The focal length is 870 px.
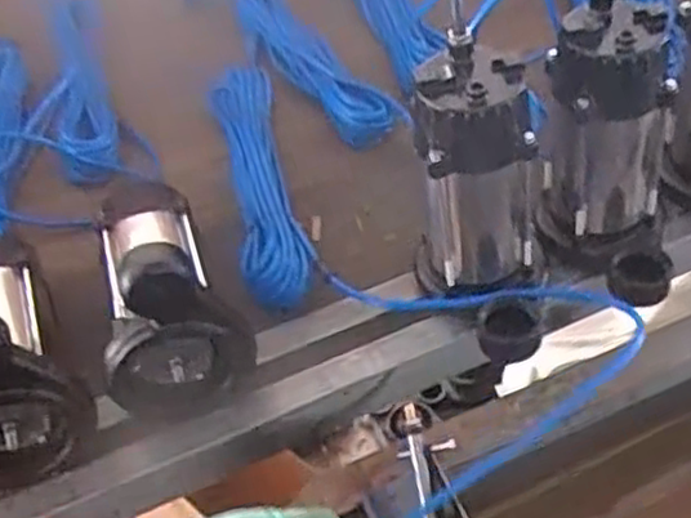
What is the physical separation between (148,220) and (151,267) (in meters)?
0.179

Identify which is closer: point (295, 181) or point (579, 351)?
point (579, 351)

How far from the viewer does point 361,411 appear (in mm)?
771

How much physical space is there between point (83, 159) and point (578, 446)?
0.595 meters

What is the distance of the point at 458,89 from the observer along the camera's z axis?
0.643 m

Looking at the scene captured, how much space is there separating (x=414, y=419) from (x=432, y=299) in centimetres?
15.9

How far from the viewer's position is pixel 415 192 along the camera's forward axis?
88.0cm

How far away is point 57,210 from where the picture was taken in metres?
0.948

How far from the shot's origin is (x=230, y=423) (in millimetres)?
749

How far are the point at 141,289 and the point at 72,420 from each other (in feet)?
0.448

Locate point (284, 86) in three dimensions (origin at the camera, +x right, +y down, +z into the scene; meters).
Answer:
(-0.070, -0.202, 1.028)

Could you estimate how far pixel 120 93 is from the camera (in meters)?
1.337

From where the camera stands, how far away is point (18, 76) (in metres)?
1.088

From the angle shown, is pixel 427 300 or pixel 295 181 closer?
pixel 427 300

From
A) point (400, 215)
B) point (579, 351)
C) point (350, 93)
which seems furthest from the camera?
point (350, 93)

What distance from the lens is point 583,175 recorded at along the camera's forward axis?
28.91 inches

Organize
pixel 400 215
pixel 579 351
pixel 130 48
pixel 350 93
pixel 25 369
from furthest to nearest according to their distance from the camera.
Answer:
pixel 130 48, pixel 350 93, pixel 400 215, pixel 579 351, pixel 25 369

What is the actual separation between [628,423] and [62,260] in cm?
58.0

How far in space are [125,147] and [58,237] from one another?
0.145m

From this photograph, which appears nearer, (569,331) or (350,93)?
(569,331)

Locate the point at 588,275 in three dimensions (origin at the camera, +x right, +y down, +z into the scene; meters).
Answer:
(0.221, 0.015, 0.771)

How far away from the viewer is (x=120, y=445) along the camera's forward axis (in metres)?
0.749

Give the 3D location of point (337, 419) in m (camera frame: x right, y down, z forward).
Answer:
(-0.006, 0.143, 0.771)
